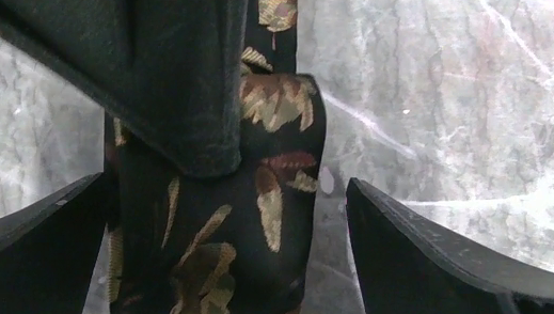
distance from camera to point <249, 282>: 0.118 m
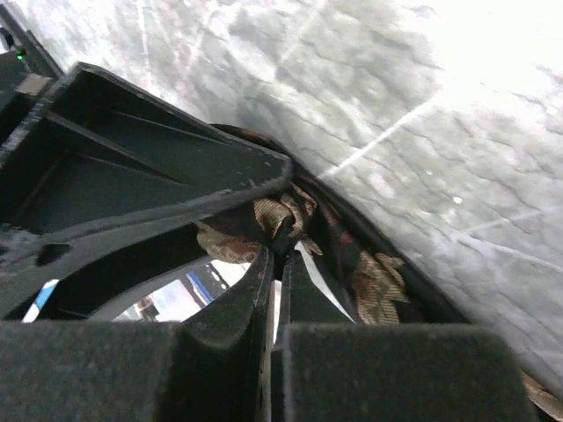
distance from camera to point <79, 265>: 0.121 m
